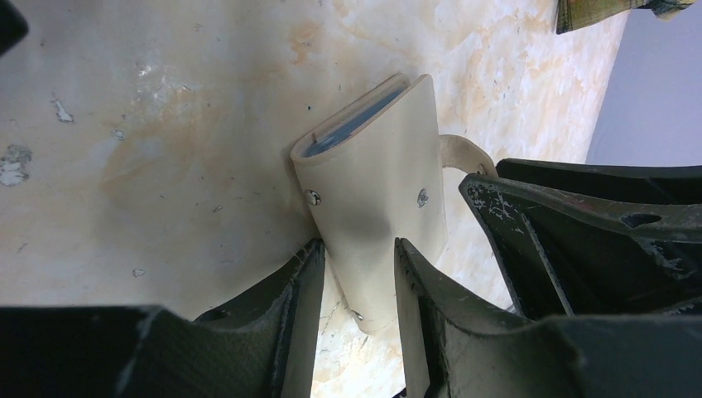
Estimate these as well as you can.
Operator: The point at (415, 272) is how far from the camera, in cm?
Robot: Somewhere near 10.3 centimeters.
Operator: The point at (203, 304) is how far from the camera, in cm?
Robot: Somewhere near 12.0 centimeters.
Operator: The point at (503, 104) is how far from the camera, in cm?
Robot: Somewhere near 25.3 centimeters.
Operator: The point at (544, 292) is how far from the camera, in cm?
Robot: Somewhere near 14.4 centimeters.
Operator: The point at (439, 33) is how far from the camera, in cm?
Robot: Somewhere near 17.6 centimeters.
Operator: The point at (449, 320) is how far from the camera, in cm?
Robot: Somewhere near 6.7 centimeters.
